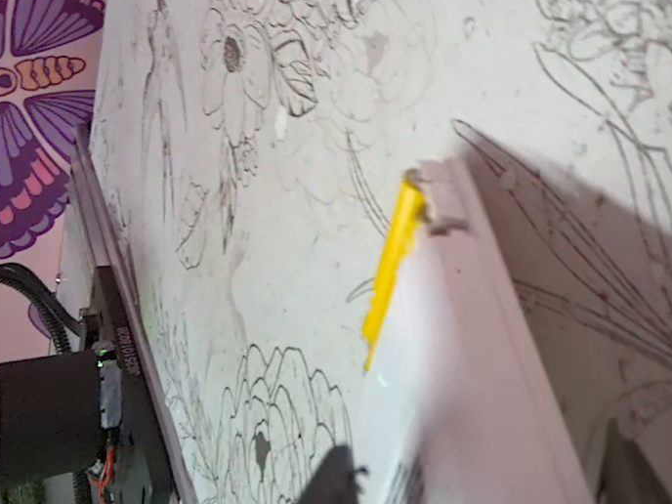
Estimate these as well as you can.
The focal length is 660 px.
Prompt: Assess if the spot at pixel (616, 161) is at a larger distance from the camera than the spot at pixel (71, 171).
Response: nope

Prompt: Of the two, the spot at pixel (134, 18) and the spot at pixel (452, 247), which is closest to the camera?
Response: spot at pixel (452, 247)

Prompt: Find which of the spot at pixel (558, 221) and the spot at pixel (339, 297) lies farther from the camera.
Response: spot at pixel (339, 297)

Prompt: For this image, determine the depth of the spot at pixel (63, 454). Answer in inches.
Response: 16.9

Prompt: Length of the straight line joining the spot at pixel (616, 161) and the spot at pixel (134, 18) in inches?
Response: 17.0

